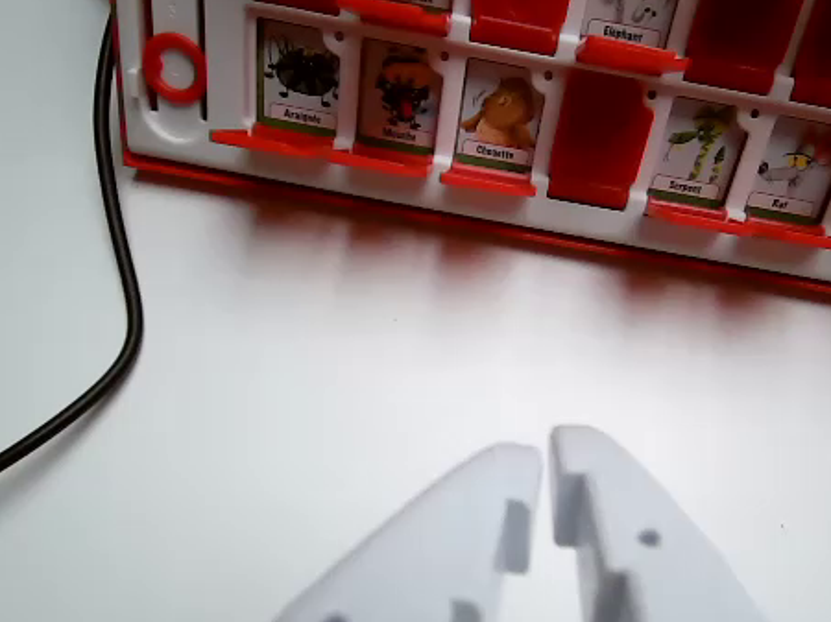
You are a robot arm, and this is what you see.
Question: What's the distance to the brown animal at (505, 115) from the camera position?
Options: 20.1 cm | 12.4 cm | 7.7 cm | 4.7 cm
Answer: 20.1 cm

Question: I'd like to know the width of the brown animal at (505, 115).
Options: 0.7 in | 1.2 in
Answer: 0.7 in

